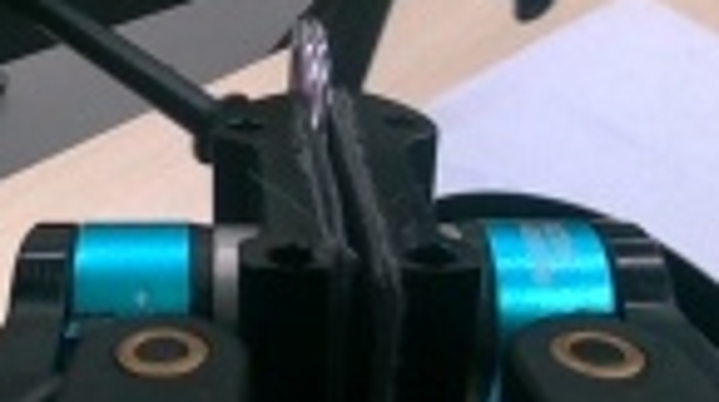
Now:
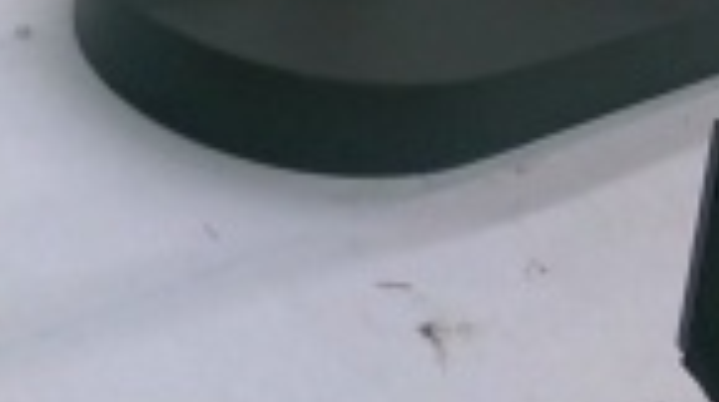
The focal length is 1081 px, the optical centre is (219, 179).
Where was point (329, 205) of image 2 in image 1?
out of view
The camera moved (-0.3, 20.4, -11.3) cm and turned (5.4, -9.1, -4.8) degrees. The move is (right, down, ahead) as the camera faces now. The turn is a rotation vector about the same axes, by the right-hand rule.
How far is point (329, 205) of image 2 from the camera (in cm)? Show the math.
In image 1: out of view, so can't triangulate
Depth by eye ≈ 27.7 cm
